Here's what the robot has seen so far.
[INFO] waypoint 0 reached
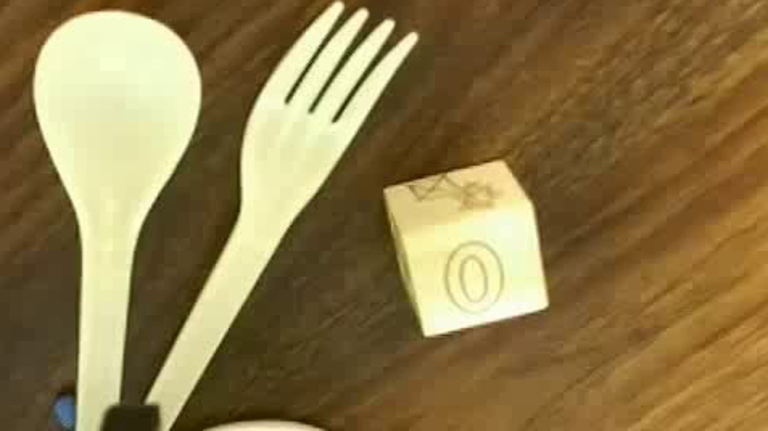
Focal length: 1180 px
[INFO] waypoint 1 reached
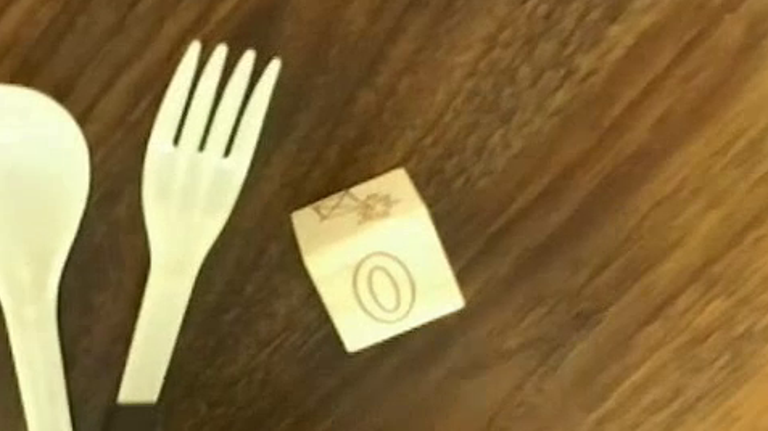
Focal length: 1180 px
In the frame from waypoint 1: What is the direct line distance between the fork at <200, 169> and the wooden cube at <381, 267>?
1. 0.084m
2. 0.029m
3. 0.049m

3

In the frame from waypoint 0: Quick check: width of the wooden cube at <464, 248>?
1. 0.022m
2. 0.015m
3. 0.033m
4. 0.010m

3

